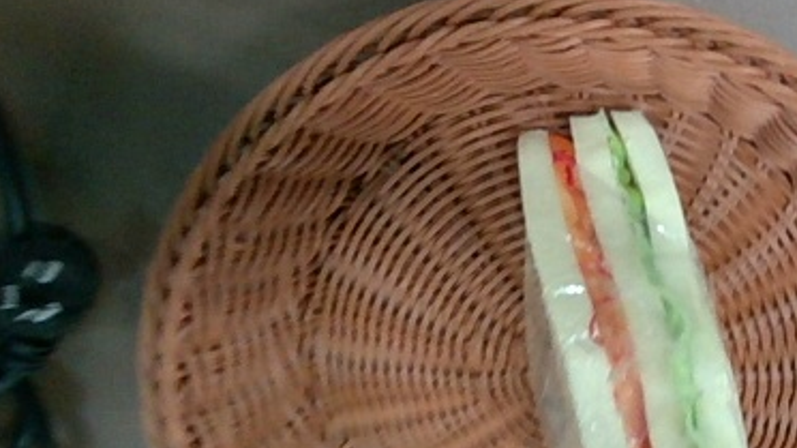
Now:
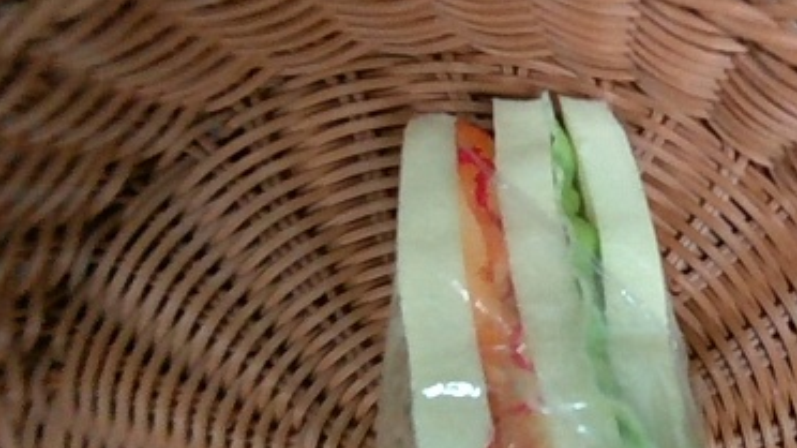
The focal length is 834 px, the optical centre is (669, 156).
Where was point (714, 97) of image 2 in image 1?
[709, 100]
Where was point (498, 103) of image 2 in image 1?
[572, 119]
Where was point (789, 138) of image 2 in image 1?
[759, 122]
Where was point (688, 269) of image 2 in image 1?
[706, 211]
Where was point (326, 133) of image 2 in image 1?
[467, 148]
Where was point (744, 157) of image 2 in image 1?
[736, 135]
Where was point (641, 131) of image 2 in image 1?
[666, 125]
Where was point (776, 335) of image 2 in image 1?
[770, 249]
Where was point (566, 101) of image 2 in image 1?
[615, 113]
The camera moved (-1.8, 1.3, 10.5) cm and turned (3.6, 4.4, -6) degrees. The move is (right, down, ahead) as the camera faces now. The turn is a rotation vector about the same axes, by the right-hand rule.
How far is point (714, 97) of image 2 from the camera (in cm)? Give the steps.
In image 1: (709, 100)
Lens distortion: small
Without the rotation = (709, 100) rotated by (-3.6, -4.4, 6) degrees = (648, 154)
Parallax in x = 648 − 714 = -66 px
Pixels from centre = 648 − 669 = -21 px
Depth = (focal length × move right − pixels from centre × move ahead) ÷ parallax = (834 × (-1.8) − (-21) × 10.5) ÷ (-66) = (-1501.2 − (-220.5)) ÷ (-66) = -1280.7 ÷ (-66) = 19.4 cm
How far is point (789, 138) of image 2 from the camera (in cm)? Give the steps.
In image 1: (759, 122)
Lens distortion: small
Without the rotation = (759, 122) rotated by (-3.6, -4.4, 6) degrees = (695, 181)
Parallax in x = 695 − 789 = -94 px
Pixels from centre = 695 − 669 = 26 px
Depth = (focal length × move right − pixels from centre × move ahead) ÷ parallax = (834 × (-1.8) − 26 × 10.5) ÷ (-94) = (-1501.2 − 273) ÷ (-94) = -1774.2 ÷ (-94) = 18.9 cm
